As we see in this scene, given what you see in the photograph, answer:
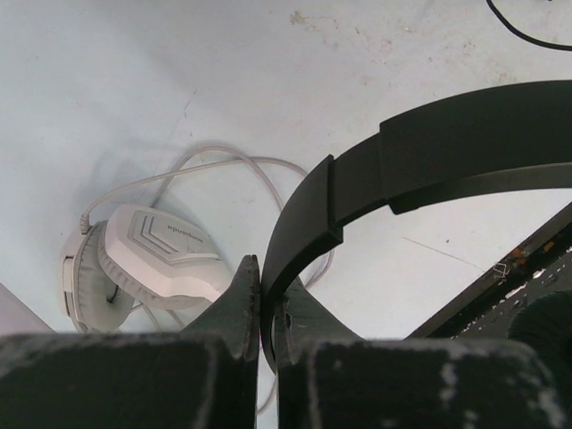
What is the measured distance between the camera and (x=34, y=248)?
0.49 meters

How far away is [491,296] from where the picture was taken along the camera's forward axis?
1.169 feet

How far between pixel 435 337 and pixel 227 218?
23.6cm

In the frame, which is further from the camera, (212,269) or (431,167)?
(212,269)

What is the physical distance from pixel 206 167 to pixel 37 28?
23.5 cm

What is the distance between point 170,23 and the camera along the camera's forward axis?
0.36 meters

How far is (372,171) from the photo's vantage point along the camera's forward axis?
0.08m

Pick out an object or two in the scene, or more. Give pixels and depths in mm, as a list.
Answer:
- headband (471, 142): 71 mm
- white headphones (146, 266): 330 mm

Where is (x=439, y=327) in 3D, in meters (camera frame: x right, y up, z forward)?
(0.147, -0.109, 0.380)

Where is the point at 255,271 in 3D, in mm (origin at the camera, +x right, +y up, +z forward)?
(-10, -18, 122)

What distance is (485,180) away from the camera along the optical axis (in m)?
0.07

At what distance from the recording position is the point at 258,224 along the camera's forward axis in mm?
396

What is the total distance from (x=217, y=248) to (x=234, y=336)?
34.8 cm

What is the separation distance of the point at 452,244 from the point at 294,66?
209mm

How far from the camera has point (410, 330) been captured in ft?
1.27

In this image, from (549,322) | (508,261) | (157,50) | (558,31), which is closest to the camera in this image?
(549,322)

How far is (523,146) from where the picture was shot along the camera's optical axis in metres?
0.07

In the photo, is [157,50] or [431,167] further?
[157,50]
